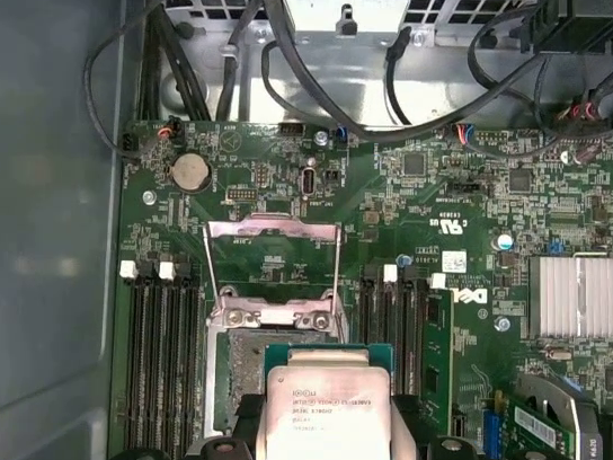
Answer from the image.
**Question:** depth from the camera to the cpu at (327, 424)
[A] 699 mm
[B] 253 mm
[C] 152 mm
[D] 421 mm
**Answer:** C

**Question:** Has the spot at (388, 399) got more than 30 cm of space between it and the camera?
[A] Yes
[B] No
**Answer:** B

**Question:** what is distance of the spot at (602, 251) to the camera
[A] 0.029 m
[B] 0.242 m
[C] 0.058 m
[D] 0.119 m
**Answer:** B

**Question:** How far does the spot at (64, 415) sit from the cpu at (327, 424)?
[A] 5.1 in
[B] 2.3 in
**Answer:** A

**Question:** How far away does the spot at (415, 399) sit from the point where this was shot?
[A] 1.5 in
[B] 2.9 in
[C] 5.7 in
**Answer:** C

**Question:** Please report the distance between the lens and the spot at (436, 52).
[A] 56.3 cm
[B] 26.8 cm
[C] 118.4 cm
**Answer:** B

